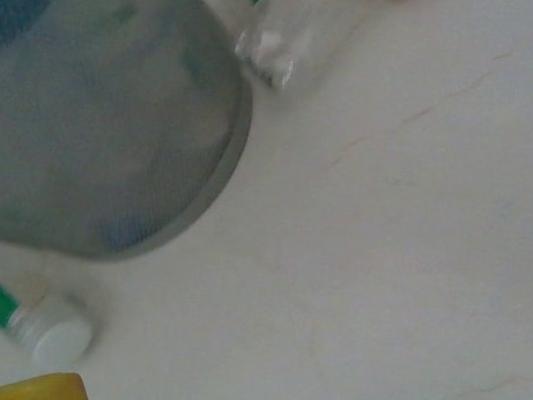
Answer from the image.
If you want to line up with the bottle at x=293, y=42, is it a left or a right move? left
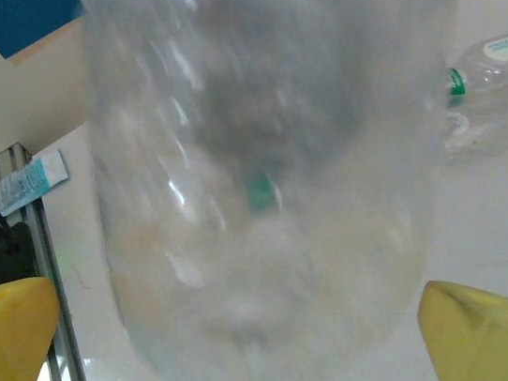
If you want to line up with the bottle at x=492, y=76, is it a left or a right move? right
